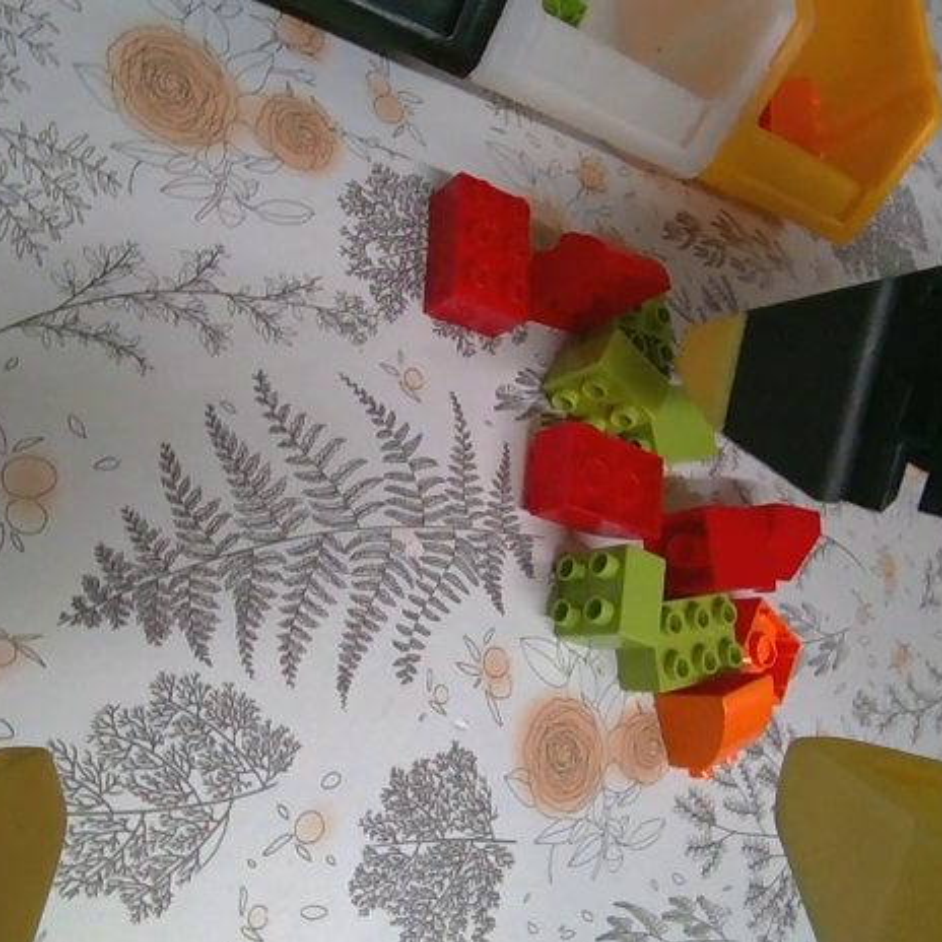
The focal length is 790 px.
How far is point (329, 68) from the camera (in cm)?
27.5
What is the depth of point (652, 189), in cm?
36.5
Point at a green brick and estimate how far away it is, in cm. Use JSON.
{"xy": [608, 593], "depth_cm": 26.8}
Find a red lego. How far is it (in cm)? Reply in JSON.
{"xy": [589, 482], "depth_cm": 27.4}
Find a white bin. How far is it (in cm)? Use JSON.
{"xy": [656, 76], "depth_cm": 30.2}
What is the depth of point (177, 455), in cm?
22.1
